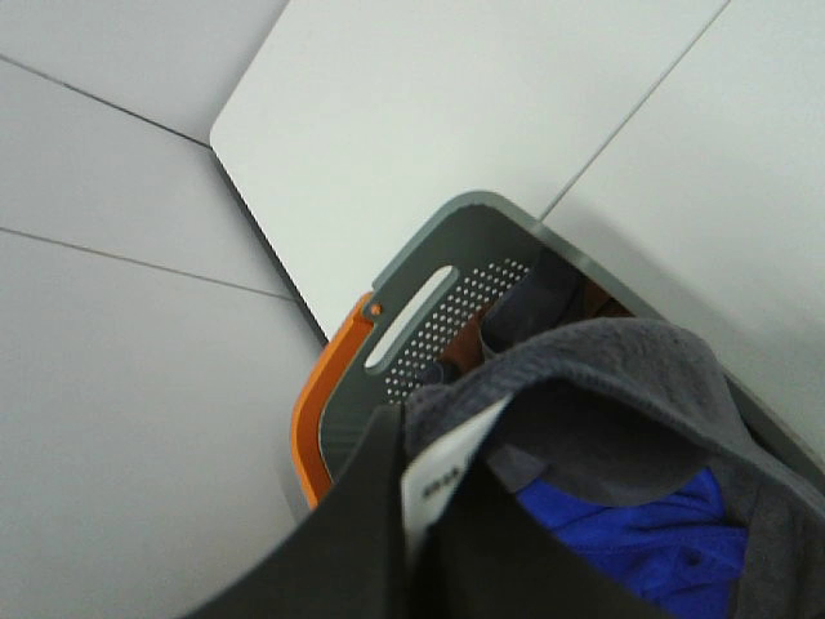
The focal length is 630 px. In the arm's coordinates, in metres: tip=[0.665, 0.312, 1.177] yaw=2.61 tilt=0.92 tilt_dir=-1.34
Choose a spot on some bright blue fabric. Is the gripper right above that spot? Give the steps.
Bright blue fabric: at (643, 540)
Where the gripper would land: (822, 451)
Error right in the picture ~ -0.097 m
Error up in the picture ~ -0.060 m
Picture right, in the arm's axes = (cos(yaw), sin(yaw)) = (cos(2.61), sin(2.61)) = (-0.862, 0.507)
Picture up, in the arm's axes = (-sin(yaw), cos(yaw)) = (-0.507, -0.862)
Move = error right * picture right + error up * picture up = -0.097 * (-0.862, 0.507) + (-0.060) * (-0.507, -0.862) = (0.114, 0.003) m
New position = tip + move = (0.665, 0.312) + (0.114, 0.003) = (0.779, 0.315) m
Length of the move = sqrt(0.114**2 + 0.003**2) = 0.114 m
Lined up (within 0.02 m)? 0.114 >= 0.02, so no
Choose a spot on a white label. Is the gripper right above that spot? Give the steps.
White label: at (453, 467)
Where the gripper would land: (822, 451)
Error right in the picture ~ 0.025 m (measured in the arm's xy plane; from this camera angle, the point appears left of the landing spot)
Error up in the picture ~ -0.003 m
Picture right, in the arm's axes = (cos(yaw), sin(yaw)) = (cos(2.61), sin(2.61)) = (-0.862, 0.507)
Picture up, in the arm's axes = (-sin(yaw), cos(yaw)) = (-0.507, -0.862)
Move = error right * picture right + error up * picture up = 0.025 * (-0.862, 0.507) + (-0.003) * (-0.507, -0.862) = (-0.020, 0.015) m
New position = tip + move = (0.665, 0.312) + (-0.020, 0.015) = (0.645, 0.327) m
Length of the move = sqrt((-0.020)**2 + 0.015**2) = 0.025 m
Lined up (within 0.02 m)? 0.025 >= 0.02, so no
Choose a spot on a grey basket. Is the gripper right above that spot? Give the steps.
Grey basket: at (445, 244)
Where the gripper would land: (822, 451)
Error right in the picture ~ -0.189 m
Error up in the picture ~ 0.143 m
Picture right, in the arm's axes = (cos(yaw), sin(yaw)) = (cos(2.61), sin(2.61)) = (-0.862, 0.507)
Picture up, in the arm's axes = (-sin(yaw), cos(yaw)) = (-0.507, -0.862)
Move = error right * picture right + error up * picture up = -0.189 * (-0.862, 0.507) + 0.143 * (-0.507, -0.862) = (0.090, -0.219) m
New position = tip + move = (0.665, 0.312) + (0.090, -0.219) = (0.755, 0.093) m
Length of the move = sqrt(0.090**2 + (-0.219)**2) = 0.237 m
Lined up (within 0.02 m)? 0.237 >= 0.02, so no
